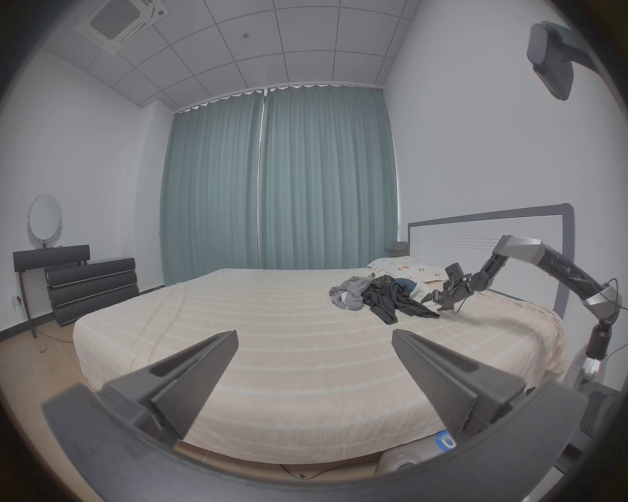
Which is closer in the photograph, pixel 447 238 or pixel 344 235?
pixel 447 238

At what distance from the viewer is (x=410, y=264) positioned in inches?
45.86

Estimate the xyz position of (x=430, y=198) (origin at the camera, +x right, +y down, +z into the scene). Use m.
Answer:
(1.019, -0.452, 1.248)

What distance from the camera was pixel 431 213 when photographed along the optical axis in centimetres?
125.1

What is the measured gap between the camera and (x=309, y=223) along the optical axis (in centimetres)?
195.9

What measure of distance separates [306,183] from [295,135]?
0.663m

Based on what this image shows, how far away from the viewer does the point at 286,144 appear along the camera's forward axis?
6.172ft

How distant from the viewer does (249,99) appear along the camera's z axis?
5.994 ft

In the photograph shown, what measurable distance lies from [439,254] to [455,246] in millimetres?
182

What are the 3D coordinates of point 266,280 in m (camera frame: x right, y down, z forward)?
(-0.350, 0.222, 1.230)

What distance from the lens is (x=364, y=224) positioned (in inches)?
76.81

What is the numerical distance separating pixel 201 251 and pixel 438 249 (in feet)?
8.577

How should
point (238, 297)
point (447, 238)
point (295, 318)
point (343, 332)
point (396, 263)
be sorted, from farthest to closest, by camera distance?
point (396, 263) → point (447, 238) → point (238, 297) → point (295, 318) → point (343, 332)

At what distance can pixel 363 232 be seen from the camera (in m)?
1.959

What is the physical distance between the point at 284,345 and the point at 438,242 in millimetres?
1316

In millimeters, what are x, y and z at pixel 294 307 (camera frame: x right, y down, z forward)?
(-83, 255, 737)

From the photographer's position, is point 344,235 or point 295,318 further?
point 344,235

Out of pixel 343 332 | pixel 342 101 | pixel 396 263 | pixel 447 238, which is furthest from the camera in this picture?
pixel 342 101

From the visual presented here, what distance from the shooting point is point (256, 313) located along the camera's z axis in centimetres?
66.7

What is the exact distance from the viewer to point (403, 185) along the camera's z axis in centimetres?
171.8

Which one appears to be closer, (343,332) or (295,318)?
(343,332)

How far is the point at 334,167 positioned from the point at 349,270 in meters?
1.221

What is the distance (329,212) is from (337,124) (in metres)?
1.181
